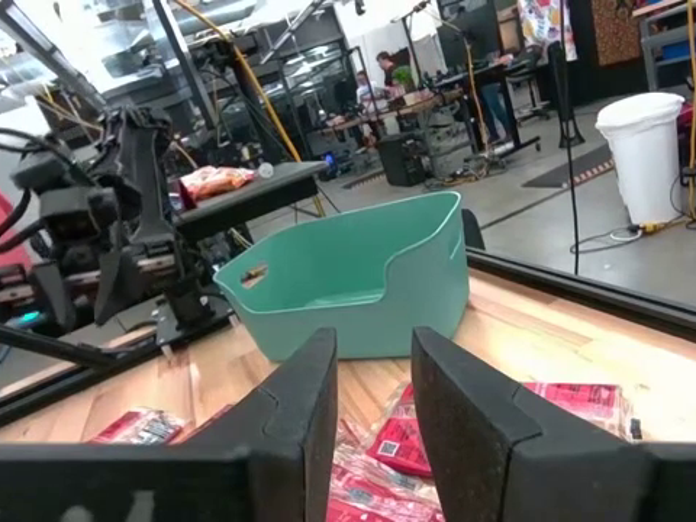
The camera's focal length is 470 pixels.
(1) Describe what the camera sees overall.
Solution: A gripper's two dark fingers reach over a work surface where several red and clear packets lie near a green plastic bin. Another black robot arm stands at the left. Behind it is a busy workshop with desks, equipment, cables and people in the distance.
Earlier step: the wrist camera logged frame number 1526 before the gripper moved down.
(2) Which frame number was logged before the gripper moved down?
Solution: Frame 1526
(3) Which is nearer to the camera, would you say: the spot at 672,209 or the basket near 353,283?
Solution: Closer: the basket near 353,283
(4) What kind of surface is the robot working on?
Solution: A light wooden tabletop
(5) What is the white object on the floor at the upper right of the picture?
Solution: It is a white bin that looks like a trash can with a liner.
